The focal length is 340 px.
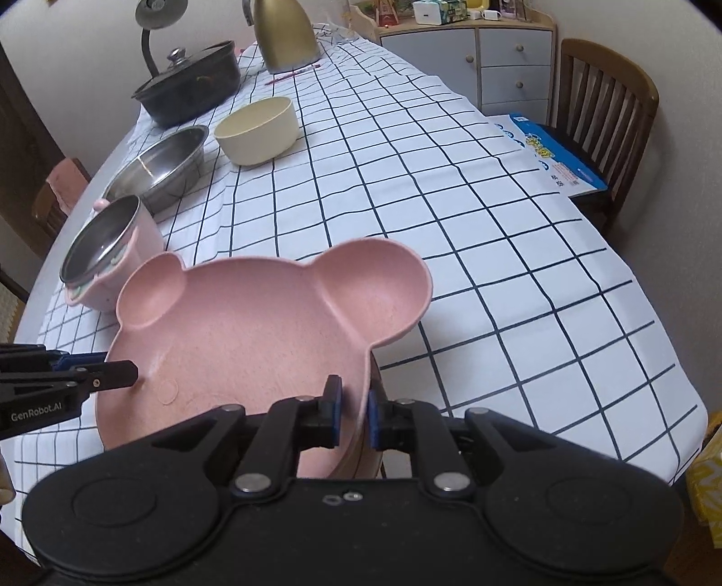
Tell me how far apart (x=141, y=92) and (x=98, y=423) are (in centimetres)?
72.2

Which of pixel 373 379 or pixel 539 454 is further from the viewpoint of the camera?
pixel 373 379

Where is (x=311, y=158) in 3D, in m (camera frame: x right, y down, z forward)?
(-0.059, -0.163, 0.381)

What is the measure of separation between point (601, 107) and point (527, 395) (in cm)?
97.3

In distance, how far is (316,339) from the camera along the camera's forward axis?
0.178 m

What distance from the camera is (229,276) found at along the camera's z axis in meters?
0.202

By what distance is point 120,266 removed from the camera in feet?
0.778

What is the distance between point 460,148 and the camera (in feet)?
1.111

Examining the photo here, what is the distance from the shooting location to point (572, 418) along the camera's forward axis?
6.53 inches

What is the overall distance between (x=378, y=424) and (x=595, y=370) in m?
0.173

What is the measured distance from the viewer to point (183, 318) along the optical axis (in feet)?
0.690

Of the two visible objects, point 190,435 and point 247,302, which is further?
point 247,302

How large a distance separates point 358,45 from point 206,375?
86.2 centimetres

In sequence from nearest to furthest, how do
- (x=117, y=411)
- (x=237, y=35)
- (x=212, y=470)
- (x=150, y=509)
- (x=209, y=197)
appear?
(x=150, y=509) → (x=212, y=470) → (x=117, y=411) → (x=209, y=197) → (x=237, y=35)

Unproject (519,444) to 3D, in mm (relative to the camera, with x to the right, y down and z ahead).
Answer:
(39, 37, 70)

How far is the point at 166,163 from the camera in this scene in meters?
0.448

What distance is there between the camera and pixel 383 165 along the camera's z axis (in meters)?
0.341

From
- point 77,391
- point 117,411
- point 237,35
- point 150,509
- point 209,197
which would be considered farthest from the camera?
point 237,35

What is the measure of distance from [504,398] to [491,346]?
0.119ft

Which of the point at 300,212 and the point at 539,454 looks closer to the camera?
the point at 539,454

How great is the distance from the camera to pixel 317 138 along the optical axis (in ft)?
1.345

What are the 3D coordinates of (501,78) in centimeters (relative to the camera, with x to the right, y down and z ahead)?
(44.6, -68.4, 84.5)

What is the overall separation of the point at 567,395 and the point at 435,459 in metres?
0.161
